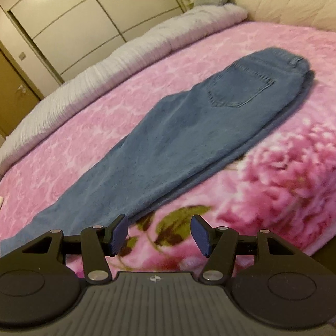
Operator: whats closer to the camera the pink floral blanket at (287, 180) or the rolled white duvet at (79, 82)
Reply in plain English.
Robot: Going with the pink floral blanket.
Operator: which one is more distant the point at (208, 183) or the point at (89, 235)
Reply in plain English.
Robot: It's the point at (208, 183).
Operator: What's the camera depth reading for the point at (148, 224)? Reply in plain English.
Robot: I'd say 26.0 cm.
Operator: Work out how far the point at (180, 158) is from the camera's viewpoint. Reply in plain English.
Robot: Somewhere near 31.2 cm.
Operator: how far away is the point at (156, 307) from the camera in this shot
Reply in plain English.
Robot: About 4.2 cm.
